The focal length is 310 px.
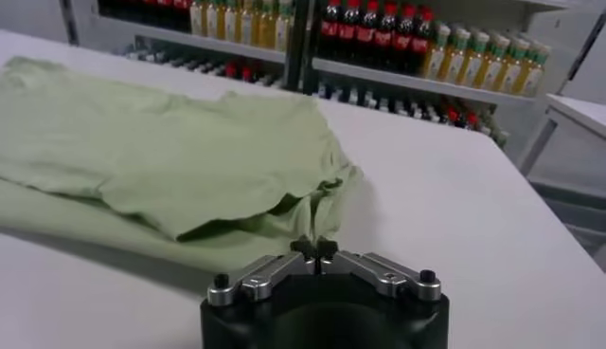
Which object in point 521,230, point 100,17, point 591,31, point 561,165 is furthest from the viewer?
point 561,165

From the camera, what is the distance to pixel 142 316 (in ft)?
0.681

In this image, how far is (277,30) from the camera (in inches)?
49.36

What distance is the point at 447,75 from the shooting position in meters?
1.217

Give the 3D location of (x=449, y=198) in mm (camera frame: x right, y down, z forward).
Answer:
(179, 25, 393)

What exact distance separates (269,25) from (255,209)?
1.174 meters

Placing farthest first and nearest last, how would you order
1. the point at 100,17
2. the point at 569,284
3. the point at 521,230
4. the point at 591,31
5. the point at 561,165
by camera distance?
1. the point at 561,165
2. the point at 100,17
3. the point at 591,31
4. the point at 521,230
5. the point at 569,284

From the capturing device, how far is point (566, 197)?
2.103m

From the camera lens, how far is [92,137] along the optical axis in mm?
376

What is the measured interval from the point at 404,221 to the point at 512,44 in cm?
117.5

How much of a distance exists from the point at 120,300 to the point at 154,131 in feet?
0.828

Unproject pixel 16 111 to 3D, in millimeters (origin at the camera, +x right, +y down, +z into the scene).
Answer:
(-370, -85, 397)

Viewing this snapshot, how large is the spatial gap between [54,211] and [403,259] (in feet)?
1.010

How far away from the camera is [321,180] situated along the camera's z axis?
1.089 ft

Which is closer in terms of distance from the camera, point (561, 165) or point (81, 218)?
point (81, 218)

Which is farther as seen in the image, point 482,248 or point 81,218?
point 482,248

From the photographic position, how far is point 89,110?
1.394 feet

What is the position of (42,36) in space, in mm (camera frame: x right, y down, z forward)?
(-1791, -958, 2111)

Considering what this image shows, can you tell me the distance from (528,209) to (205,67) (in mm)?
1408

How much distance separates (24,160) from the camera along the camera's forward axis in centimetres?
31.7

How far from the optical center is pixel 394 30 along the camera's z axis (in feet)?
3.919

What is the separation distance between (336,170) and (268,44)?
1090 millimetres

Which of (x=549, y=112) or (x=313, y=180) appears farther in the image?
(x=549, y=112)
